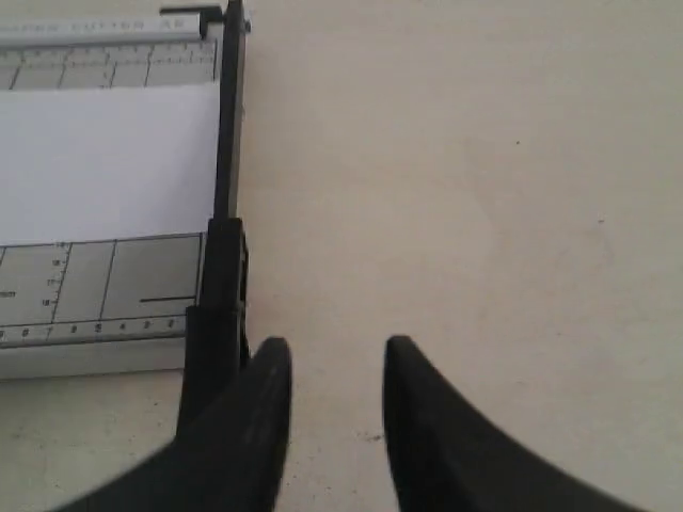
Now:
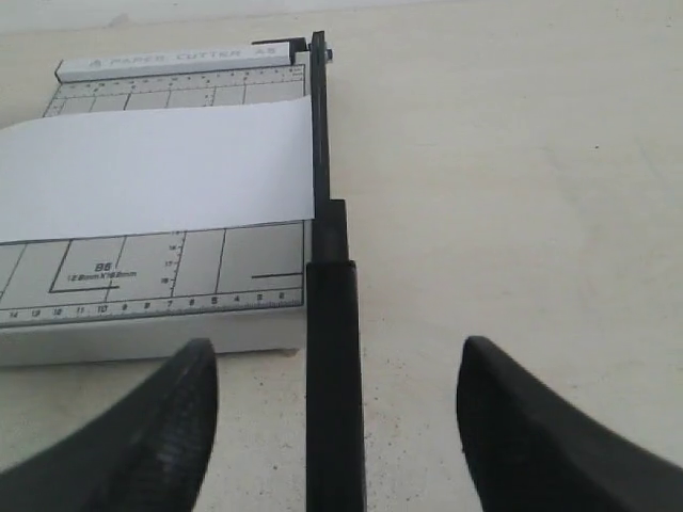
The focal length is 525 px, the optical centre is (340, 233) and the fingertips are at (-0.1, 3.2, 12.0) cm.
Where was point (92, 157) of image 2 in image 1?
out of view
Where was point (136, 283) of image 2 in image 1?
[14, 305]
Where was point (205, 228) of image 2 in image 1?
[93, 240]
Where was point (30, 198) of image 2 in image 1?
out of view
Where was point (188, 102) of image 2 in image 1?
[83, 82]
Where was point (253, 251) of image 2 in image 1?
[145, 269]
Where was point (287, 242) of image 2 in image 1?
[183, 260]
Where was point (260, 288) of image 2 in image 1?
[149, 314]
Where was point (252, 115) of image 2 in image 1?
[154, 102]
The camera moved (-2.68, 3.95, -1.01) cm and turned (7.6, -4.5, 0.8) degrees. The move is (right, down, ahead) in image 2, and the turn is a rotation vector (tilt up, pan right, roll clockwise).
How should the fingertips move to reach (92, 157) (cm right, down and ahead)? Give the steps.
In image 1: out of view, so can't triangulate
Depth ≈ 29.8 cm
Right of the camera ≈ -13.9 cm
Down from the camera ≈ -4.3 cm
From the fingertips = (right, down, depth) − fingertips = (-13.9, -4.3, 29.8) − (-0.1, 3.2, 12.0) = (-13.8, -7.5, 17.8) cm
If I closed now, would that point be between the fingertips? no
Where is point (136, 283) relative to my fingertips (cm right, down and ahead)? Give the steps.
In image 1: (14, 305)
Lens distortion: small
With the camera's turn undone = (14, 305) rotated by (-7.6, 4.5, -0.8) degrees = (62, 377)
Disparity in y = 377 − 283 = 94 px
Pixels from centre = 377 − 233 = 144 px
Depth = (focal length × move down − pixels from centre × move ahead) ÷ disparity = (525 × 3.95 − 144 × (-1.01)) ÷ 94 = (2073.75 − (-145.44)) ÷ 94 = 2219.19 ÷ 94 = 23.6 cm
Right of the camera = (x − centre x) × depth ÷ focal length = (136 − 340) × 23.6 ÷ 525 = -9.2 cm
Down from the camera = (y − centre y) × depth ÷ focal length = (283 − 233) × 23.6 ÷ 525 = 2.2 cm
From the fingertips = (right, down, depth) − fingertips = (-9.2, 2.2, 23.6) − (-0.1, 3.2, 12.0) = (-9.1, -1.0, 11.6) cm
If I closed now, would that point be between the fingertips? no
